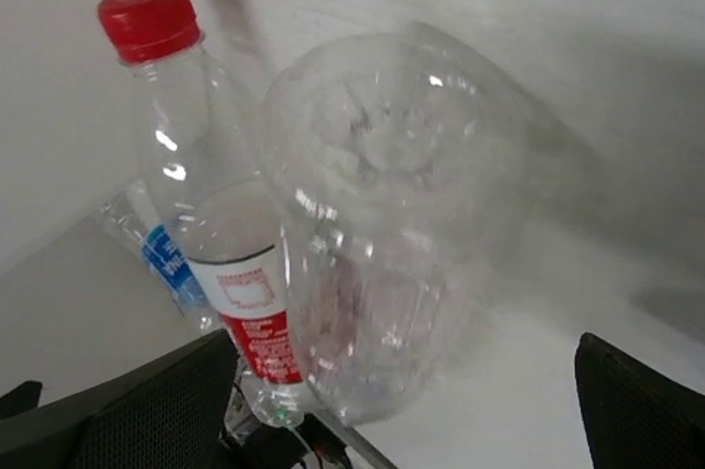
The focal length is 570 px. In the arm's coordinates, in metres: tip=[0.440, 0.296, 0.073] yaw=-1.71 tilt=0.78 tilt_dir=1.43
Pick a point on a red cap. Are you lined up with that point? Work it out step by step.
Red cap: pixel (146, 19)
Where the gripper would land if lowered vertically: (532, 232)
Error right in the picture ≈ -0.144 m
Error up in the picture ≈ 0.029 m
Picture right, in the arm's axes = (cos(yaw), sin(yaw)) = (cos(-1.71), sin(-1.71)) = (-0.139, -0.990)
Picture up, in the arm's axes = (-sin(yaw), cos(yaw)) = (0.990, -0.139)
Move = error right · picture right + error up · picture up = -0.144 · (-0.139, -0.990) + 0.029 · (0.990, -0.139) = (0.049, 0.139) m
Target = tip + move = (0.440, 0.296) + (0.049, 0.139) = (0.489, 0.435) m
Length of the move = √(0.049² + 0.139²) = 0.147 m
Lined up (within 0.02 m)? 0.147 ≥ 0.02, so no
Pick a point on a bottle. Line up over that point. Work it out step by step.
Bottle: pixel (205, 187)
Where the gripper would land if lowered vertically: (532, 232)
Error right in the picture ≈ -0.131 m
Error up in the picture ≈ -0.037 m (measured parallel to the ground, though from here the point appears above the landing spot)
Picture right, in the arm's axes = (cos(yaw), sin(yaw)) = (cos(-1.71), sin(-1.71)) = (-0.139, -0.990)
Picture up, in the arm's axes = (-sin(yaw), cos(yaw)) = (0.990, -0.139)
Move = error right · picture right + error up · picture up = -0.131 · (-0.139, -0.990) + (-0.037) · (0.990, -0.139) = (-0.018, 0.135) m
Target = tip + move = (0.440, 0.296) + (-0.018, 0.135) = (0.422, 0.431) m
Length of the move = √((-0.018)² + 0.135²) = 0.136 m
Lined up already (within 0.02 m)? 0.136 ≥ 0.02, so no
